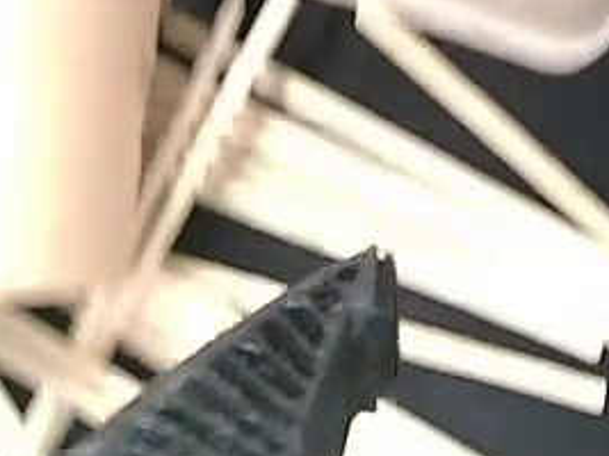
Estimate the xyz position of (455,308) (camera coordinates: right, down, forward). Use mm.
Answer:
(43, 23, 297)

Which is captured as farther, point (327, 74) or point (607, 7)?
point (327, 74)

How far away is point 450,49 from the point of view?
0.295 meters

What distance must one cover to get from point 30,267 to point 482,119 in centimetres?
12.5

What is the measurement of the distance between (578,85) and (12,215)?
155 millimetres

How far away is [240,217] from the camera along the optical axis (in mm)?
305

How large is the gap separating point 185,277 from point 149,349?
2.3 cm

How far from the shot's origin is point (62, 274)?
0.887 ft

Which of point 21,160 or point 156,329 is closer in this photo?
point 21,160

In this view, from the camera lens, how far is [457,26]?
290 millimetres

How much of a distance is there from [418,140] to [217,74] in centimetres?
6.1

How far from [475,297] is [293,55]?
0.288 ft

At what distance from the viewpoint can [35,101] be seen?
255 millimetres

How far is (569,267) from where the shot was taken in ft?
0.949

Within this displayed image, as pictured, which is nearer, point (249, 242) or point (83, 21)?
point (83, 21)

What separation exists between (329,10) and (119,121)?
0.235 feet

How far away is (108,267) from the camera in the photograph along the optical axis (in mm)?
280

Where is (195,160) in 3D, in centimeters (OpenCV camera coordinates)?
(-3.1, -1.9, 30.3)

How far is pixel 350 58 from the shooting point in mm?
300

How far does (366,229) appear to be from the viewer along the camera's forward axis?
29.9 centimetres

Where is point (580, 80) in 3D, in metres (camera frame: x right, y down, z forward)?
(0.079, -0.042, 0.290)
